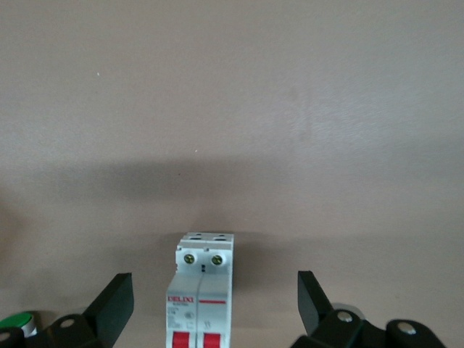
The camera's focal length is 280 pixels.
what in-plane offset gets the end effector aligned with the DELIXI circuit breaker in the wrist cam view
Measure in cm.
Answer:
0.9 centimeters left, 0.8 centimeters down
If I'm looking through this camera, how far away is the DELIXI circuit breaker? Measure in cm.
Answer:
15.8 centimeters
